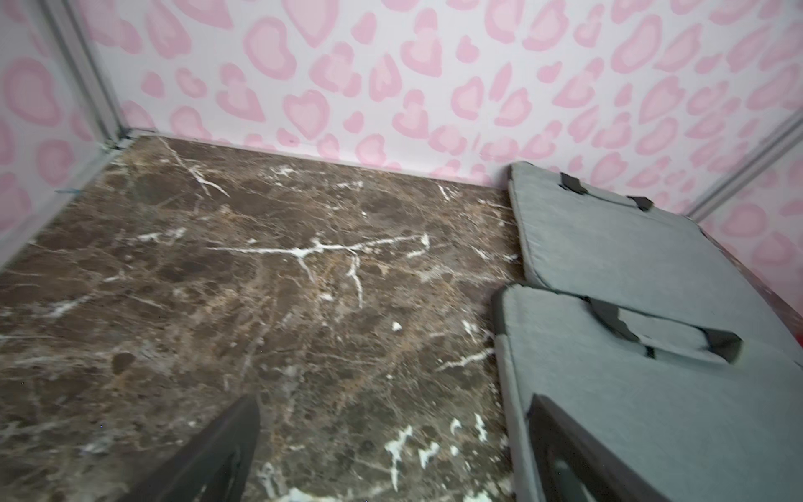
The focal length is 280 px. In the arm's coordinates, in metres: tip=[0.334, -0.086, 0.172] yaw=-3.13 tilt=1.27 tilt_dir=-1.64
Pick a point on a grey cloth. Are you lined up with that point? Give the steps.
Grey cloth: at (701, 424)
Spot straight below the gripper: (342, 487)
Error right in the image ≈ 0.345 m
Error up in the image ≈ 0.049 m
Image right, in the arm's axes = (cos(yaw), sin(yaw)) = (cos(-3.13), sin(-3.13)) = (-1.000, -0.012)
Image up, in the arm's axes = (-sin(yaw), cos(yaw)) = (0.012, -1.000)
Move = error right × image right + error up × image up = 0.345 × (-1.000, -0.012) + 0.049 × (0.012, -1.000) = (-0.344, -0.053) m
Goal = tip + move = (0.334, -0.086) + (-0.344, -0.053) = (-0.010, -0.139) m
Distance to move = √((-0.344)² + (-0.053)²) = 0.348 m
Lined up (within 0.02 m)? 0.348 ≥ 0.02, so no
